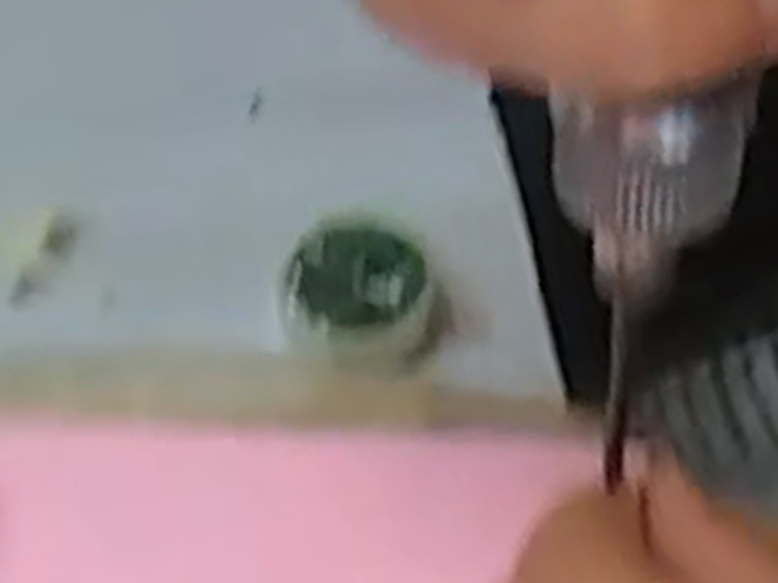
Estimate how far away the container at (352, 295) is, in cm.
35.3
